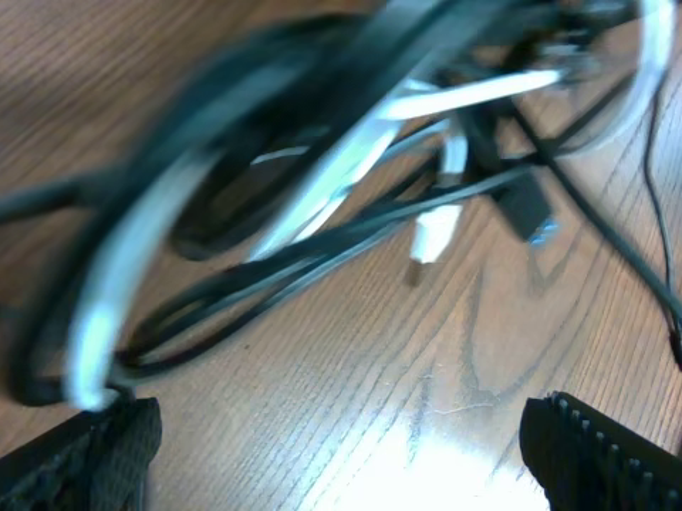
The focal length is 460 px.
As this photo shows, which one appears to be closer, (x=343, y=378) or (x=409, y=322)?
(x=343, y=378)

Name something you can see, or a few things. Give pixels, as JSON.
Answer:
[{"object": "white plug", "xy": [432, 240]}, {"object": "blurred black cable", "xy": [313, 256]}]

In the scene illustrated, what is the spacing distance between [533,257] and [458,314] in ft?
0.26

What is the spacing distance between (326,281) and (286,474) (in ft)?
0.37

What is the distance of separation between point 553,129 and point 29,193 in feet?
1.22

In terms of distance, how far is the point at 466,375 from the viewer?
11.74 inches

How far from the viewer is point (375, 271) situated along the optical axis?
298 mm

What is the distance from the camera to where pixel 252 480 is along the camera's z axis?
0.25 m

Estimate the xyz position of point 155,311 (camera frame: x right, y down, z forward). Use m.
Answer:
(-0.102, 0.031, 0.254)

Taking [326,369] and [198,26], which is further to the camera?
[198,26]

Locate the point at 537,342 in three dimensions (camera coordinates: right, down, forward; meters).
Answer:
(0.137, 0.061, 0.320)

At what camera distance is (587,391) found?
0.32 m

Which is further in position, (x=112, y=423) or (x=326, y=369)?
(x=326, y=369)

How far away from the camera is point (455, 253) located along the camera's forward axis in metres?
0.32

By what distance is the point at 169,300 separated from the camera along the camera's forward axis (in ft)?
0.85

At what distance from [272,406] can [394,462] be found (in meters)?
0.08

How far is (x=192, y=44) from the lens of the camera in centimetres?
30.1

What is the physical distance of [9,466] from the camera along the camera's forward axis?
64 millimetres
